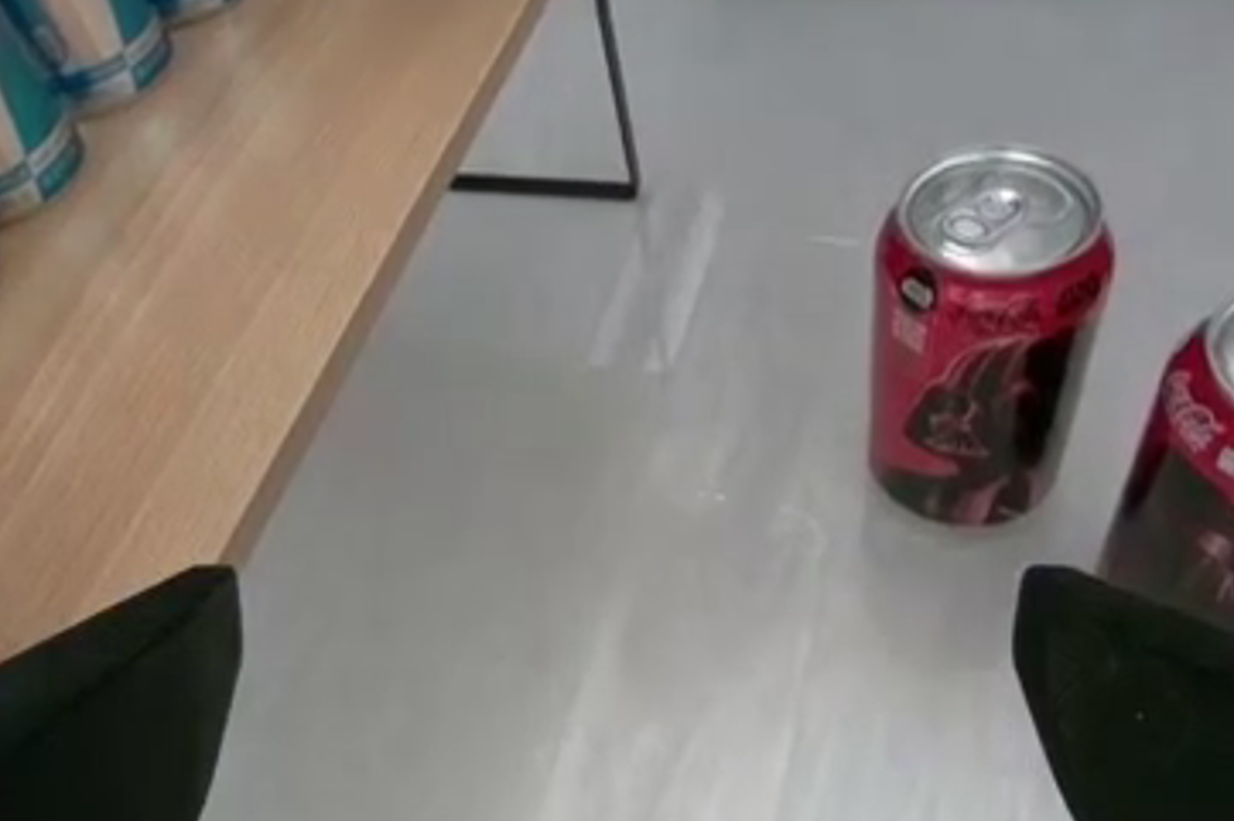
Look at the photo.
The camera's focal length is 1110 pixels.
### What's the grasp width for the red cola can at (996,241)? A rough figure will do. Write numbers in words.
Two inches.

